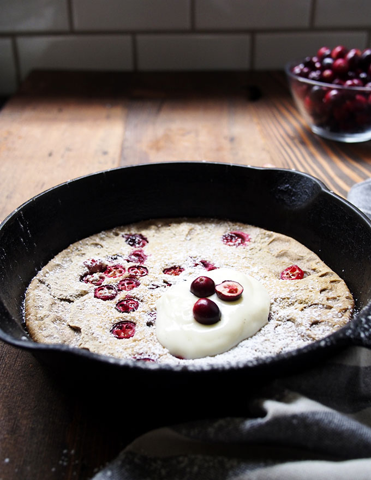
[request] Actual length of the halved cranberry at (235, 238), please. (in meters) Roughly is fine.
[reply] 0.02 meters
